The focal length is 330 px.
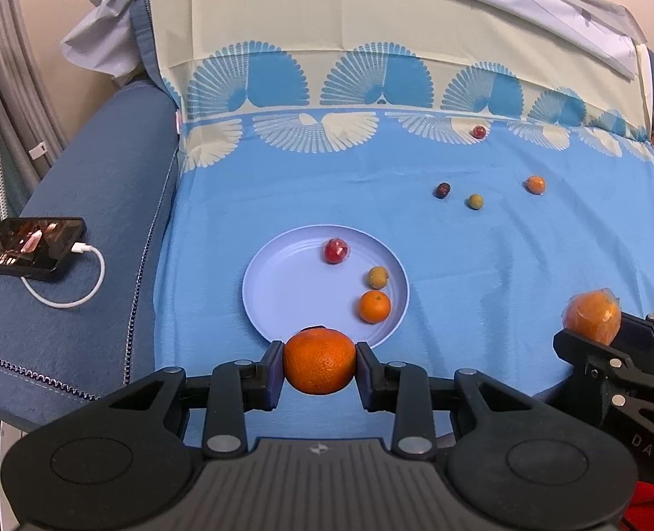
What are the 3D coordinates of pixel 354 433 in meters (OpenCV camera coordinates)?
(0.028, 0.168, 0.295)

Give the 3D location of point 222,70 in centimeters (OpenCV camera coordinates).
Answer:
(-21.3, -40.4, 55.8)

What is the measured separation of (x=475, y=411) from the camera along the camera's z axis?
0.227ft

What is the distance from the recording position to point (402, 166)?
574 mm

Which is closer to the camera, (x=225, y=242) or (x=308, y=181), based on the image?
(x=225, y=242)

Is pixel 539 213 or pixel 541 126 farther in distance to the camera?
pixel 541 126

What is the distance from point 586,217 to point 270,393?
2.204 ft

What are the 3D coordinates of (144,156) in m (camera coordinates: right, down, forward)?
(-0.284, -0.171, 0.429)

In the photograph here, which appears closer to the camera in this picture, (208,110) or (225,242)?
(225,242)

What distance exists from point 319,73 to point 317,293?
1.632ft

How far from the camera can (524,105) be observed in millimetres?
709

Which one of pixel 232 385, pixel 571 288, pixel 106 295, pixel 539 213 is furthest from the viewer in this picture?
pixel 539 213

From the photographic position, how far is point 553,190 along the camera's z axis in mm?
537

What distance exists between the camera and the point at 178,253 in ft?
1.433

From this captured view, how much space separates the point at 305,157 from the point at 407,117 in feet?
0.916

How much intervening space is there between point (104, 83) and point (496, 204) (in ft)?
3.409

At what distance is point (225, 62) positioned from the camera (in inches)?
21.64

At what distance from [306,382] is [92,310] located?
0.835ft

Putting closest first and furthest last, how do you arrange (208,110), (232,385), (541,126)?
(232,385) → (208,110) → (541,126)

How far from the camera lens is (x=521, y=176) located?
0.565 m

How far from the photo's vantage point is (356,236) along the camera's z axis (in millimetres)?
437

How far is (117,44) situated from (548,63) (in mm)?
1090

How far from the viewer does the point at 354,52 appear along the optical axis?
1.938ft
